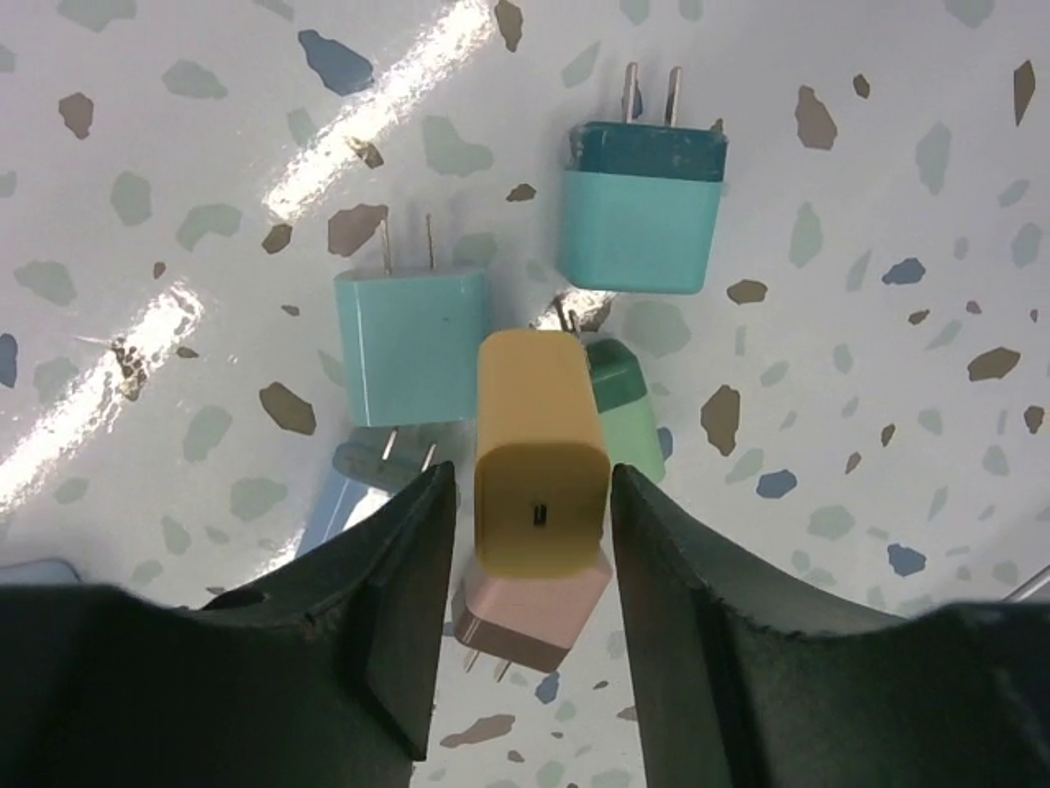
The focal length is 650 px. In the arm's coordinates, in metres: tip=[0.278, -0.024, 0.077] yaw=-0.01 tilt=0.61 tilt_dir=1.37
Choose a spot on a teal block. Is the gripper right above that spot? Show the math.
Teal block: pixel (635, 230)
Spot straight below the gripper: (532, 481)
Error right in the picture ≈ 0.034 m
Error up in the picture ≈ 0.055 m
Picture right, in the arm's axes = (cos(yaw), sin(yaw)) = (cos(-0.01), sin(-0.01)) = (1.000, -0.010)
Picture up, in the arm's axes = (-sin(yaw), cos(yaw)) = (0.010, 1.000)
Move = error right × picture right + error up × picture up = 0.034 × (1.000, -0.010) + 0.055 × (0.010, 1.000) = (0.035, 0.055) m
Target = tip + move = (0.278, -0.024) + (0.035, 0.055) = (0.313, 0.031) m
Distance to move = √(0.035² + 0.055²) = 0.065 m
Lined up (within 0.02 m)? 0.065 ≥ 0.02, so no
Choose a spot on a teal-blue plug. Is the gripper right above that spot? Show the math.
Teal-blue plug: pixel (643, 184)
Spot straight below the gripper: (532, 481)
Error right in the picture ≈ 0.035 m
Error up in the picture ≈ 0.067 m
Picture right, in the arm's axes = (cos(yaw), sin(yaw)) = (cos(-0.01), sin(-0.01)) = (1.000, -0.010)
Picture up, in the arm's axes = (-sin(yaw), cos(yaw)) = (0.010, 1.000)
Move = error right × picture right + error up × picture up = 0.035 × (1.000, -0.010) + 0.067 × (0.010, 1.000) = (0.036, 0.067) m
Target = tip + move = (0.278, -0.024) + (0.036, 0.067) = (0.314, 0.043) m
Distance to move = √(0.036² + 0.067²) = 0.076 m
Lined up (within 0.02 m)? 0.076 ≥ 0.02, so no
